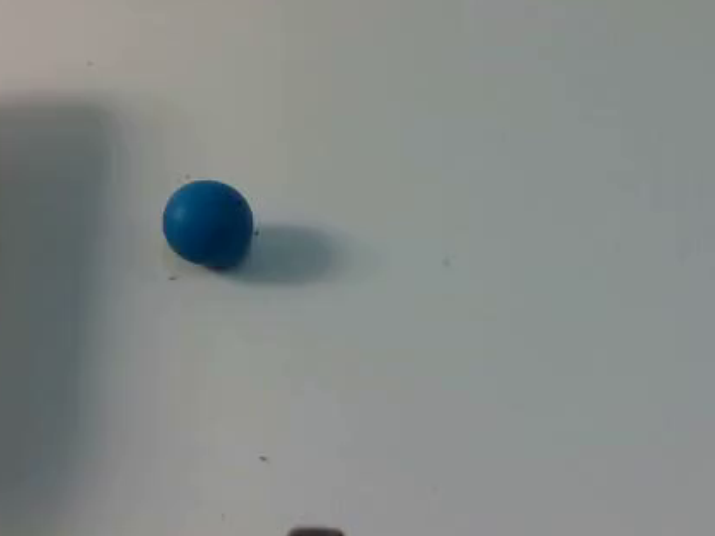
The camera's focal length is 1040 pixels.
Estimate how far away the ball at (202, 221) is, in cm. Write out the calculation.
Physical size ≈ 4.1 cm
Edge pixels: (166, 209), (251, 237)
Size in the image = √((251 − 166)² + (237 − 209)²) = 89 px
Distance from the camera = focal length × physical size ÷ size in the image = 1040 × 4.1 ÷ 89 = 47.9 cm
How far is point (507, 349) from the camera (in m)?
0.47
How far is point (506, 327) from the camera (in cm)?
48.4
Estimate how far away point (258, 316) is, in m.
0.49
